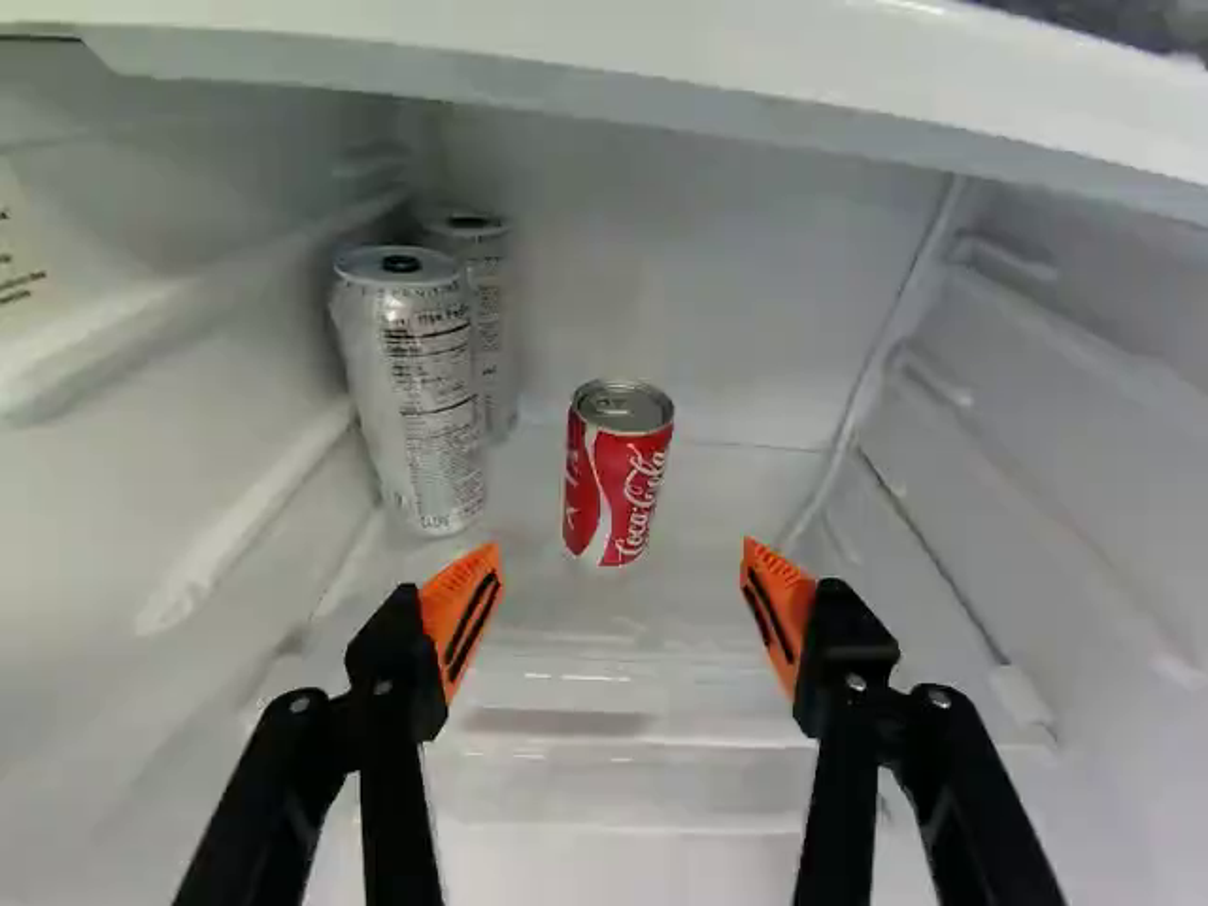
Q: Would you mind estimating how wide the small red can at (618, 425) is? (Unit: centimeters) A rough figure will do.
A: 5
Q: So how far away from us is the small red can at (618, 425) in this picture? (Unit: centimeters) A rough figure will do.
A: 22
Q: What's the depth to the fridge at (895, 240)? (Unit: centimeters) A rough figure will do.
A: 32
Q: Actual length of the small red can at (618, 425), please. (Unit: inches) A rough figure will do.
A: 4
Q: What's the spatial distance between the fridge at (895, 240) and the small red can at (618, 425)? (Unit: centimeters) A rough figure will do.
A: 27
